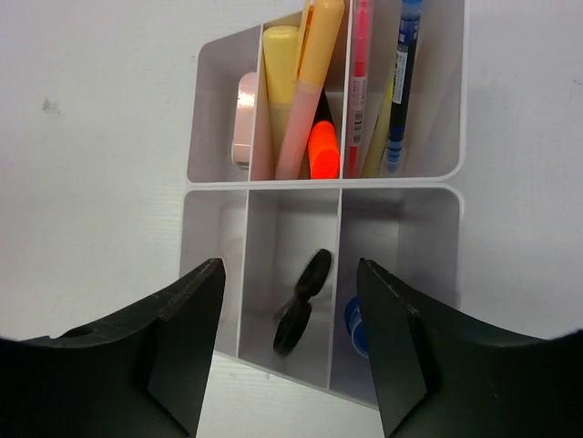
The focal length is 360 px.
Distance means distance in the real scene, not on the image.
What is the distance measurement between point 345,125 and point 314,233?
4.67 inches

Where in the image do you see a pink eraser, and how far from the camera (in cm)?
[244,119], 25.4 cm

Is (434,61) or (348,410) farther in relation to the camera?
(348,410)

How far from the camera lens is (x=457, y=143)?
5.66 inches

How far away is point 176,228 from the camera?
29.8 centimetres

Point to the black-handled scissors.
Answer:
[303,301]

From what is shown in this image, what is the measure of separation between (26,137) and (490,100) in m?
0.396

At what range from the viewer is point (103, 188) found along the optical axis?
309 millimetres

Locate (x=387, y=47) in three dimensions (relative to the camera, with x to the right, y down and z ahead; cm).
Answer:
(5.4, -9.1, 19.3)

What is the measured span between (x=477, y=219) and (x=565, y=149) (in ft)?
0.265

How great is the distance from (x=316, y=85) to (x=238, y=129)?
8.4cm

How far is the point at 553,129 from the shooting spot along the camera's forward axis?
262 mm

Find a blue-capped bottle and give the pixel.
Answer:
[355,328]

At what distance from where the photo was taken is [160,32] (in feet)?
1.024

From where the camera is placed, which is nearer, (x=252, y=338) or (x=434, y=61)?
(x=434, y=61)

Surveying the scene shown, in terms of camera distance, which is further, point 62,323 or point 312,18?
point 62,323

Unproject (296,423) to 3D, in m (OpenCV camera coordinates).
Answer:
(0.006, 0.158, 0.273)

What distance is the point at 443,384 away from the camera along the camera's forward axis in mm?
63

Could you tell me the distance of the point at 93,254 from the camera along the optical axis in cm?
30.7

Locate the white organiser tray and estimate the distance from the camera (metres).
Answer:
[219,109], 0.260 metres

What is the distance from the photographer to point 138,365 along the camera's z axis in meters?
0.068
